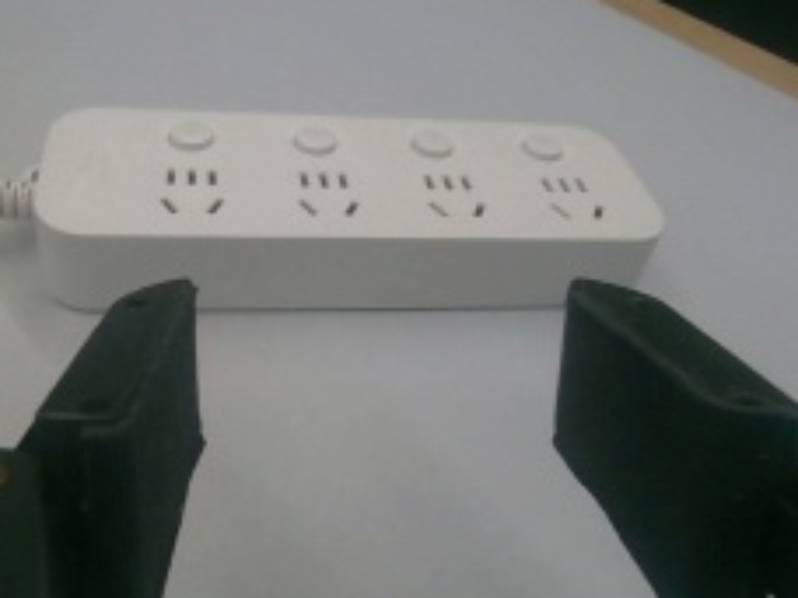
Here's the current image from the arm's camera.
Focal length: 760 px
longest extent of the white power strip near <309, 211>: 19.4 cm
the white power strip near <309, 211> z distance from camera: 22.7 cm
